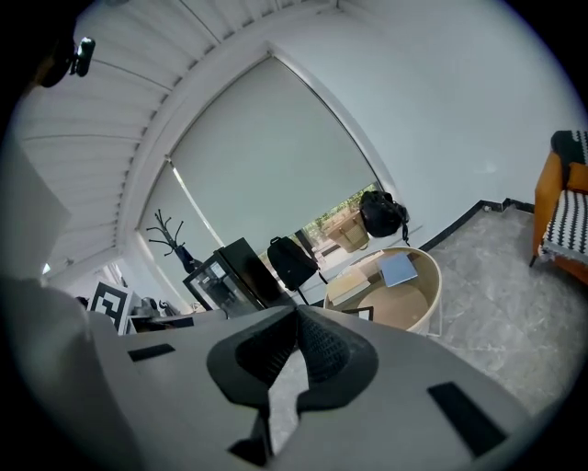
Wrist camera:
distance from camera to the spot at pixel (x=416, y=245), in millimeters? 1050
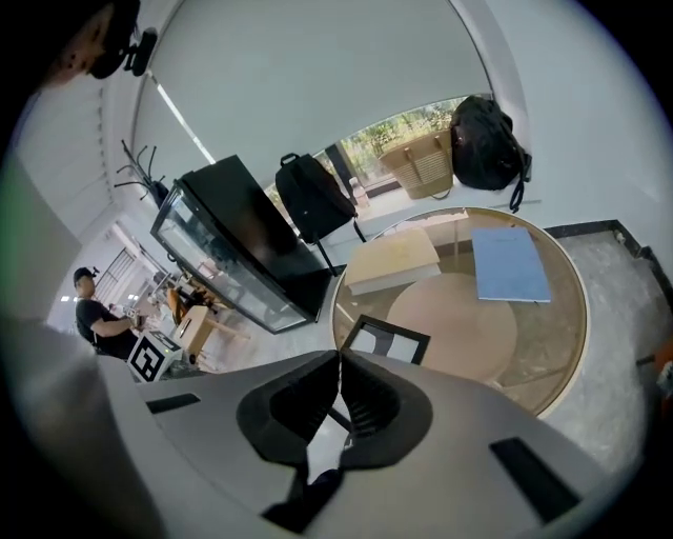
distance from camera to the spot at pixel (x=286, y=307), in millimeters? 970
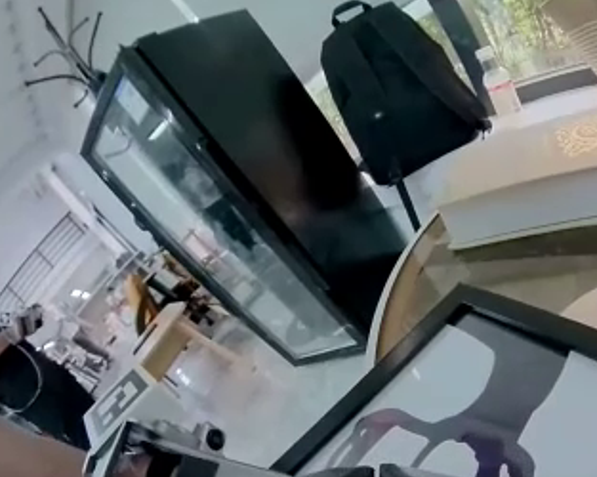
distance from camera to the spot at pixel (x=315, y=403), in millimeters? 921
